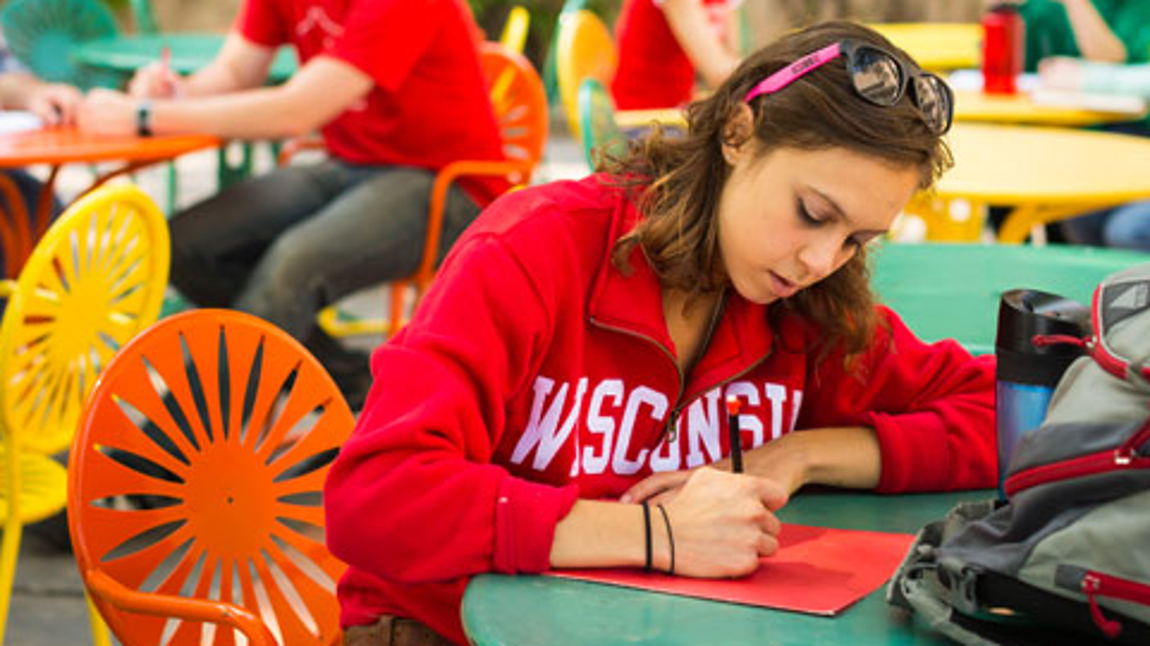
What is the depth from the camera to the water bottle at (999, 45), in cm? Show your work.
Opposite edges: (1002, 6), (1002, 95)
Actual size across the line of sight: about 25.3 cm
Size in pixels = 95 - 6 = 89 px
Focal length: about 1590 px
Distance from the camera = focal length * actual size / size in pixels = 1590 * 25.3 / 89 = 452.0 cm
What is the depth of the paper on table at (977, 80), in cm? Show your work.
Opposite edges: (946, 80), (1039, 81)
Actual size across the line of sight: about 27.6 cm
Size in pixels = sqrt((1039 - 946)^2 + (81 - 80)^2) = 93 px
Distance from the camera = focal length * actual size / size in pixels = 1590 * 27.6 / 93 = 471.9 cm
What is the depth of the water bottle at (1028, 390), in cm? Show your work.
Opposite edges: (1003, 291), (1003, 480)
Actual size across the line of sight: about 16.8 cm
Size in pixels = 480 - 291 = 189 px
Distance from the camera = focal length * actual size / size in pixels = 1590 * 16.8 / 189 = 141.3 cm
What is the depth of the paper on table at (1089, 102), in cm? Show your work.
Opposite edges: (1029, 94), (1149, 108)
Actual size across the line of sight: about 32.7 cm
Size in pixels = sqrt((1149 - 1029)^2 + (108 - 94)^2) = 121 px
Distance from the camera = focal length * actual size / size in pixels = 1590 * 32.7 / 121 = 429.7 cm
